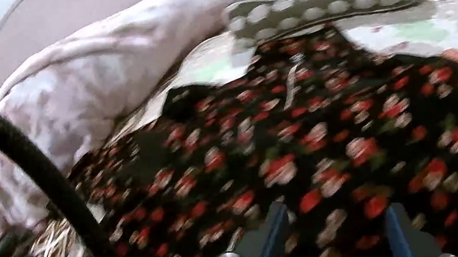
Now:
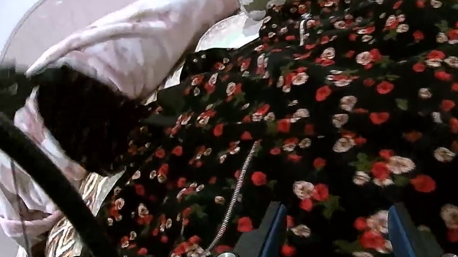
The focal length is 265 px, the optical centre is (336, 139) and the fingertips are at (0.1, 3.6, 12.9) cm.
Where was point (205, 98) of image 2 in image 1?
[186, 156]
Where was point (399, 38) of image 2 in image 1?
[399, 132]
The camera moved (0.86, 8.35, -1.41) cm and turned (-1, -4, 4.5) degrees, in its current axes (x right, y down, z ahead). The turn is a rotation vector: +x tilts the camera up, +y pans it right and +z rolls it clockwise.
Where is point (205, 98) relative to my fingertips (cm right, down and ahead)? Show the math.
Match in image 1: (186, 156)
Lens distortion: too large to triangulate
Depth ≈ 29.9 cm
Right of the camera ≈ -16.3 cm
Down from the camera ≈ -5.2 cm
Offset = (right, down, depth) - fingertips = (-16.3, -5.2, 29.9) - (0.1, 3.6, 12.9) = (-16.4, -8.8, 17.0) cm
Would the fingertips close on that exact spot? no
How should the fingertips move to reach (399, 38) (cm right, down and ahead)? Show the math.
Match in image 1: (399, 132)
Lens distortion: too large to triangulate
Depth ≈ 24.2 cm
Right of the camera ≈ 6.2 cm
Down from the camera ≈ -10.0 cm
Offset = (right, down, depth) - fingertips = (6.2, -10.0, 24.2) - (0.1, 3.6, 12.9) = (6.1, -13.6, 11.3) cm
Would the fingertips close on that exact spot? no
